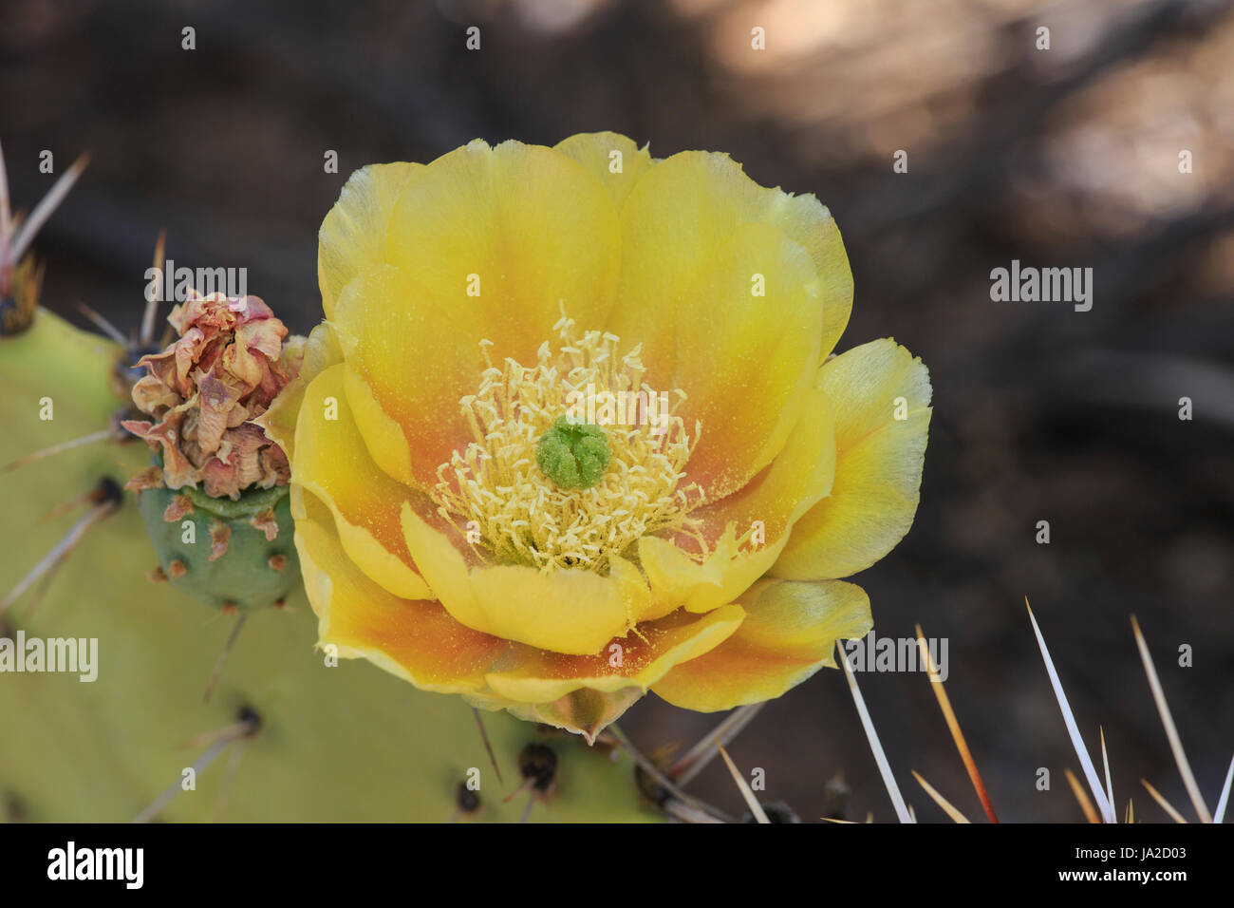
The withered brown flower at (217,394) lies at a distance from the cluster of stamen at (542,504) of about 49 millimeters.
The span of the cluster of stamen from edge to edge is 33 millimeters.
Tip to tip, the yellow petal at (719,311) measures about 42 millimeters.
The vector from the yellow cactus flower at (593,430) to the cactus fruit at (218,454) has a length of 49 millimeters.
The breadth of the yellow cactus flower at (593,430) is about 79 millimeters.
By my estimate, the yellow petal at (719,311) is 232 millimeters from the camera.
The real width of the cactus fruit at (218,454) is roughly 19 millimeters.
Measured across, the yellow petal at (719,311) comes to 27 millimeters.
